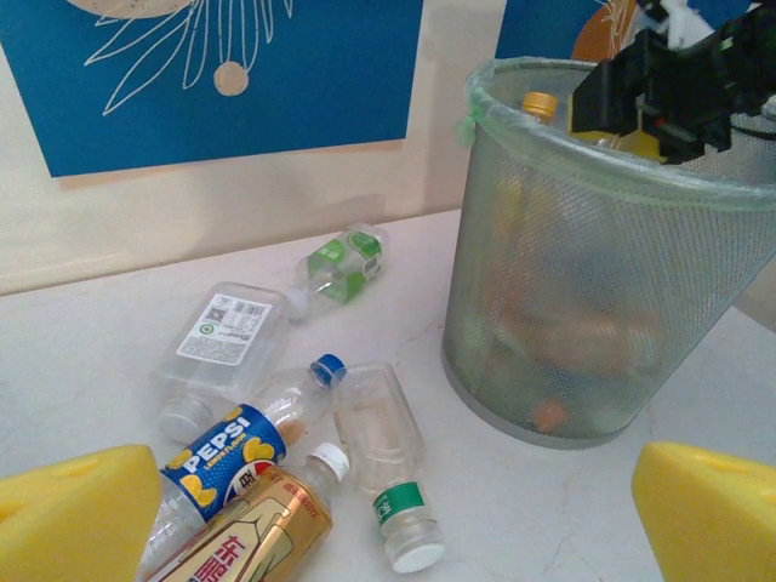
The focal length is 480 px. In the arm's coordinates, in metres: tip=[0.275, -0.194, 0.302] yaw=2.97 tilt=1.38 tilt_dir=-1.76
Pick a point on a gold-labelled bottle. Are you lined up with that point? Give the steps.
Gold-labelled bottle: at (262, 526)
Spot straight below the gripper: below the picture
Gap right in the picture ≈ -0.059 m
Gap up in the picture ≈ 0.096 m
Picture right, in the arm's axes = (cos(yaw), sin(yaw)) = (cos(2.97), sin(2.97)) = (-0.985, 0.171)
Picture up, in the arm's axes = (-sin(yaw), cos(yaw)) = (-0.171, -0.985)
Move = gap right × picture right + gap up × picture up = -0.059 × (-0.985, 0.171) + 0.096 × (-0.171, -0.985) = (0.042, -0.105) m
Goal = tip + move = (0.275, -0.194) + (0.042, -0.105) = (0.317, -0.299) m
Length of the move = √(0.042² + (-0.105)²) = 0.113 m
Lined up (within 0.02 m)? 0.113 ≥ 0.02, so no
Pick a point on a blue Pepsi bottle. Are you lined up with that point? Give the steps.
Blue Pepsi bottle: at (237, 449)
Spot straight below the gripper: below the picture
Gap right in the picture ≈ -0.090 m
Gap up in the picture ≈ 0.154 m
Picture right, in the arm's axes = (cos(yaw), sin(yaw)) = (cos(2.97), sin(2.97)) = (-0.985, 0.171)
Picture up, in the arm's axes = (-sin(yaw), cos(yaw)) = (-0.171, -0.985)
Move = gap right × picture right + gap up × picture up = -0.090 × (-0.985, 0.171) + 0.154 × (-0.171, -0.985) = (0.062, -0.167) m
Goal = tip + move = (0.275, -0.194) + (0.062, -0.167) = (0.337, -0.361) m
Length of the move = √(0.062² + (-0.167)²) = 0.178 m
Lined up (within 0.02 m)? 0.178 ≥ 0.02, so no
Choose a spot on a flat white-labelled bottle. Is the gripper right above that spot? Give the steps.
Flat white-labelled bottle: at (220, 346)
Spot straight below the gripper: below the picture
Gap right in the picture ≈ -0.133 m
Gap up in the picture ≈ 0.261 m
Picture right, in the arm's axes = (cos(yaw), sin(yaw)) = (cos(2.97), sin(2.97)) = (-0.985, 0.171)
Picture up, in the arm's axes = (-sin(yaw), cos(yaw)) = (-0.171, -0.985)
Move = gap right × picture right + gap up × picture up = -0.133 × (-0.985, 0.171) + 0.261 × (-0.171, -0.985) = (0.086, -0.280) m
Goal = tip + move = (0.275, -0.194) + (0.086, -0.280) = (0.361, -0.474) m
Length of the move = √(0.086² + (-0.280)²) = 0.293 m
Lined up (within 0.02 m)? 0.293 ≥ 0.02, so no
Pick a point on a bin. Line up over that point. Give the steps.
Bin: at (583, 304)
Spot straight below the gripper: below the picture
Gap right in the picture ≈ 0.145 m
Gap up in the picture ≈ 0.207 m
Picture right, in the arm's axes = (cos(yaw), sin(yaw)) = (cos(2.97), sin(2.97)) = (-0.985, 0.171)
Picture up, in the arm's axes = (-sin(yaw), cos(yaw)) = (-0.171, -0.985)
Move = gap right × picture right + gap up × picture up = 0.145 × (-0.985, 0.171) + 0.207 × (-0.171, -0.985) = (-0.178, -0.179) m
Goal = tip + move = (0.275, -0.194) + (-0.178, -0.179) = (0.097, -0.373) m
Length of the move = √((-0.178)² + (-0.179)²) = 0.252 m
Lined up to begin with (within 0.02 m)? 0.252 ≥ 0.02, so no
